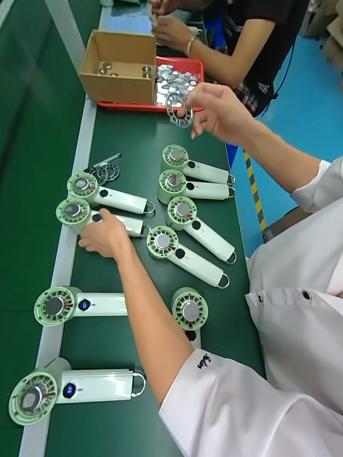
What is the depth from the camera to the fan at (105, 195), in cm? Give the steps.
Opposite edges: (69, 178), (151, 214)
Physical size across the view ≈ 21.4 cm
Size in pixels = √((151 - 69)² + (214 - 178)²) = 90 px
Focal length ≈ 170 px
Distance from the camera = focal length × physical size / size in pixels = 170 × 21.4 / 90 = 40.4 cm
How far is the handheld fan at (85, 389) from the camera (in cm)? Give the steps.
Opposite edges: (7, 406), (143, 372)
Physical size across the view ≈ 24.4 cm
Size in pixels = √((143 - 7)² + (406 - 372)²) = 140 px
Distance from the camera = focal length × physical size / size in pixels = 170 × 24.4 / 140 = 29.6 cm
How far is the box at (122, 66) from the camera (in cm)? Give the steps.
Opposite edges: (79, 68), (156, 67)
Physical size across the view ≈ 24.4 cm
Size in pixels = √((156 - 79)² + (68 - 67)²) = 77 px
Distance from the camera = focal length × physical size / size in pixels = 170 × 24.4 / 77 = 53.9 cm
